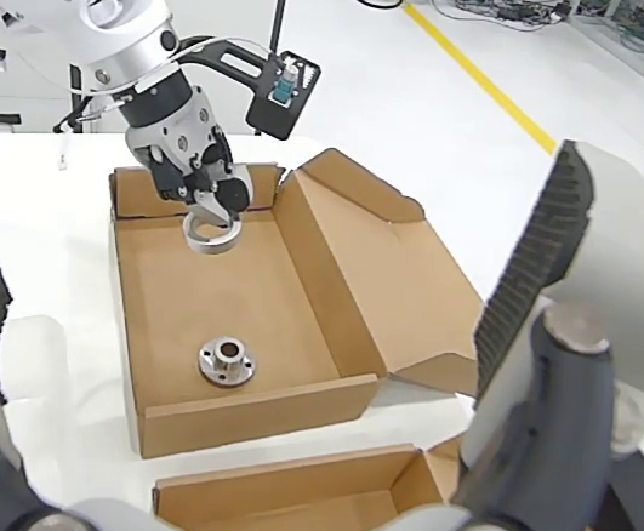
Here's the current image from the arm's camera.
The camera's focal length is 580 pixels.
From pixel (325, 483), how far is pixel (66, 49)? Use a full sentence. The actual distance between pixel (325, 483) and pixel (66, 49) is close to 38.3 centimeters.
From pixel (53, 460), how far is pixel (345, 79)? Use a full sentence. The actual distance between pixel (53, 460) and pixel (345, 79) is close to 231.1 centimeters.
From pixel (478, 250), how far is pixel (575, 131)? Use a full sentence. The actual distance between pixel (478, 250) and pixel (575, 131) is close to 116.9 centimeters.
Work out how far pixel (478, 250) is from the camera's viewpoint. Tell me briefly. The photo places pixel (478, 250) at a depth of 192.7 centimeters.
What distance separates pixel (29, 341) from the camera? Tell me briefly. The z-distance from the camera to pixel (29, 341) is 55.9 centimeters.
